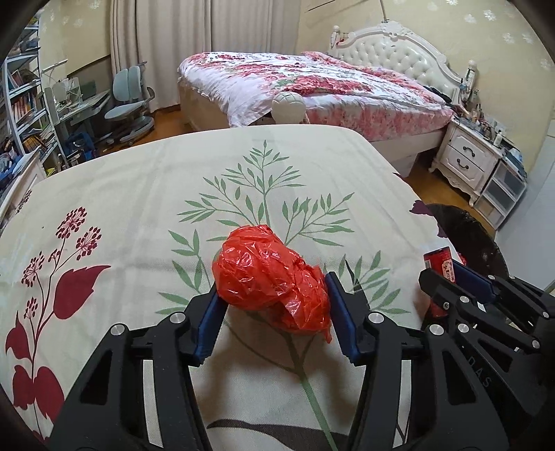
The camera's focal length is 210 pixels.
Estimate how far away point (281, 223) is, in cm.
18.6
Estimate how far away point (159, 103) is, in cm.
209.1
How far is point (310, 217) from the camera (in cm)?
19.3
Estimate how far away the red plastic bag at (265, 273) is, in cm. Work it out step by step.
True size ≈ 5.6 cm
Edge pixels: (221, 252), (329, 303)
Size in the image = √((329 − 221)² + (303 − 252)²) = 119 px
Distance from the camera = focal length × true size / size in the image = 210 × 5.6 / 119 = 9.9 cm
